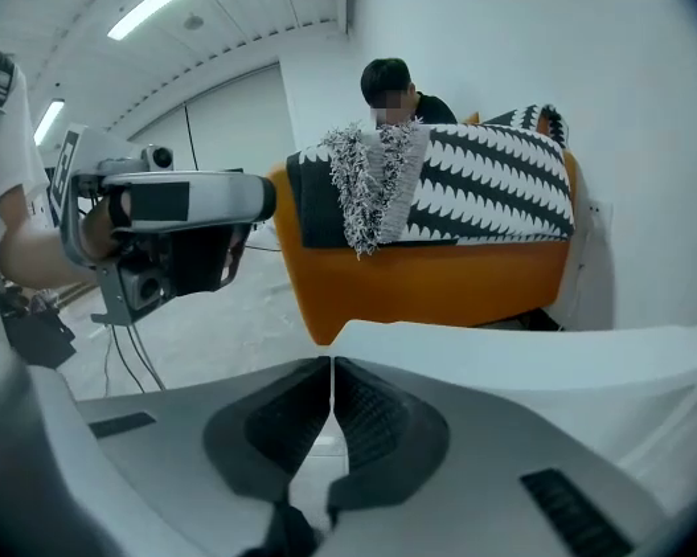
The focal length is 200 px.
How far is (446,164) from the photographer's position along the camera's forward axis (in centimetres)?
24.8

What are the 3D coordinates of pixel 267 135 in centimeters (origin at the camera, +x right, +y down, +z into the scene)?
(-114.0, -203.0, 229.0)

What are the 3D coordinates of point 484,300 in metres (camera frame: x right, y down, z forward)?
(0.302, 0.054, 0.401)

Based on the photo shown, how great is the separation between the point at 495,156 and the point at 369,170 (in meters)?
0.207

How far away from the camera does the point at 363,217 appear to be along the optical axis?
0.262 metres

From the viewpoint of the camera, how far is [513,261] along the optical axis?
0.351 m

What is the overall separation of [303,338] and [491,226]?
0.649 m

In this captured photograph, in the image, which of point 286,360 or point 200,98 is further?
point 200,98

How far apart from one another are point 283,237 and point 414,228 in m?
0.214

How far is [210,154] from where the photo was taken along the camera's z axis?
241.3cm

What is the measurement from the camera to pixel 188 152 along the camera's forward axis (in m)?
2.375

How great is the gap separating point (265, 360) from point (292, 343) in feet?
0.371

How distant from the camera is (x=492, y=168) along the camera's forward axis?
0.803 ft

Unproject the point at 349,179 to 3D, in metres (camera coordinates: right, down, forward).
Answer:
(0.003, -0.137, 0.256)

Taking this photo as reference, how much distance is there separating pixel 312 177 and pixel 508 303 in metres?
0.507

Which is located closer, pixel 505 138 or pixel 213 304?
pixel 505 138

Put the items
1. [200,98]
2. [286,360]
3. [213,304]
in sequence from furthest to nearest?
[200,98]
[213,304]
[286,360]

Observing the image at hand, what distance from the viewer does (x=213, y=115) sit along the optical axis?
2.111 meters

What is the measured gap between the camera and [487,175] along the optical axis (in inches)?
9.74

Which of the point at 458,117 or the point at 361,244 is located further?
the point at 458,117

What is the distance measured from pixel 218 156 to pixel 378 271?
351.7 cm

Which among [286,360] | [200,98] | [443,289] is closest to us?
[443,289]

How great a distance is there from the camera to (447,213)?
26.2 cm
